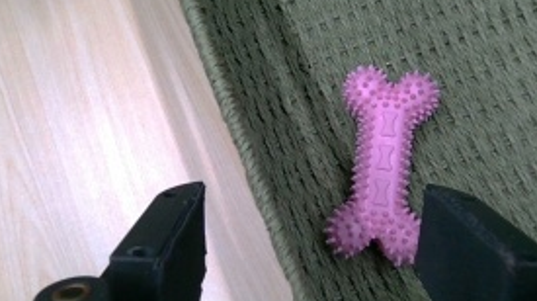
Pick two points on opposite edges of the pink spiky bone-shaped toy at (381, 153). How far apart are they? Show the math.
True size ≈ 9.8 cm
Endpoints: (368, 244), (393, 82)
Size in pixels = √((393 − 368)² + (244 − 82)²) = 164 px
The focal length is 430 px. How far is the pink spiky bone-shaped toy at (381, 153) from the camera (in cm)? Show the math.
Distance from the camera = focal length × true size / size in pixels = 430 × 9.8 / 164 = 25.7 cm
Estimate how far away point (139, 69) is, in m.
0.308
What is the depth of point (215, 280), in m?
0.275
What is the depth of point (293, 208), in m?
0.273
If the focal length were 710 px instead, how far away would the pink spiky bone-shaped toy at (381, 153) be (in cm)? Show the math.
Distance from the camera = focal length × true size / size in pixels = 710 × 9.8 / 164 = 42.4 cm
